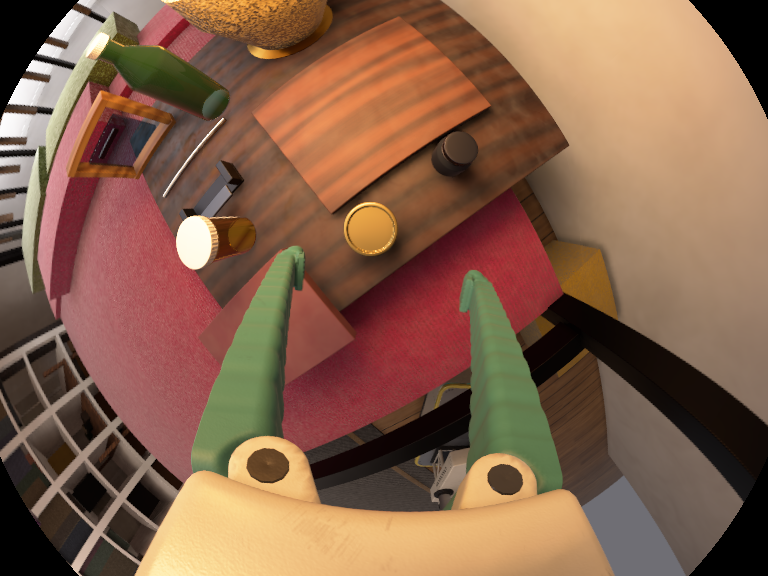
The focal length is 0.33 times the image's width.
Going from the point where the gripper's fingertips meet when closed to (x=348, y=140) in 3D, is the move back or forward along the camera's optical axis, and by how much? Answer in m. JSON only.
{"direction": "forward", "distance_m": 0.051}

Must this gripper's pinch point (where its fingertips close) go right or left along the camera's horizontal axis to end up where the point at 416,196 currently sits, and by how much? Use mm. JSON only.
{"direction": "right", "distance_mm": 53}

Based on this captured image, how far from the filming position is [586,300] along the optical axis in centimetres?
85.1

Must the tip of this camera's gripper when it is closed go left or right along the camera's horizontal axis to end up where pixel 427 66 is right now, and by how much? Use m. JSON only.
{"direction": "right", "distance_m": 0.075}

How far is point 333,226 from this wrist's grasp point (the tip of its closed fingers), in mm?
164

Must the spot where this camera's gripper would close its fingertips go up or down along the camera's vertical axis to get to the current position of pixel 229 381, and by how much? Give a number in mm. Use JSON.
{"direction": "down", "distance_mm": 44}

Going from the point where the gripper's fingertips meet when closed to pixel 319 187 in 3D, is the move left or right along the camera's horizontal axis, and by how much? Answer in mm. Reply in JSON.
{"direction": "left", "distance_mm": 104}

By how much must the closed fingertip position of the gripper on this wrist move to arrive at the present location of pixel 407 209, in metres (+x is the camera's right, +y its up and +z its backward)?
(0.039, 0.115, -0.099)

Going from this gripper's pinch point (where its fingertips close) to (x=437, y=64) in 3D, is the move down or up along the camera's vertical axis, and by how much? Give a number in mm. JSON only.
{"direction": "up", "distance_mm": 373}

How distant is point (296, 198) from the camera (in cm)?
39.9

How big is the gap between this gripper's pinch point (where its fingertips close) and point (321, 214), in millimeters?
184

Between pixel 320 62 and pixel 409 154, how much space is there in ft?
0.811

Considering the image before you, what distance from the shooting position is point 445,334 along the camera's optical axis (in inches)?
23.64

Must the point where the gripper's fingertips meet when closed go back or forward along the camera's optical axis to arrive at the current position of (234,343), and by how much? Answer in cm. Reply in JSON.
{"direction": "back", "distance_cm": 21.4}

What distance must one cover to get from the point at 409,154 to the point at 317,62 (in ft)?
0.825

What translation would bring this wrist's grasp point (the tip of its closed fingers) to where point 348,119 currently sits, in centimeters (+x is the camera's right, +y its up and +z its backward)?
(-5.8, 25.8, -4.1)

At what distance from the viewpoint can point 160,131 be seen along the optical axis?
0.334 meters

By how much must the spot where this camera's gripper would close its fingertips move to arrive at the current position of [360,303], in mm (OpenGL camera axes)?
(-55, -50, -280)

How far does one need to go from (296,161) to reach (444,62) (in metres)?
0.316

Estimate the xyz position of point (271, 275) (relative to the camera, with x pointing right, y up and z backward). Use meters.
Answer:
(-0.088, 0.010, -0.185)
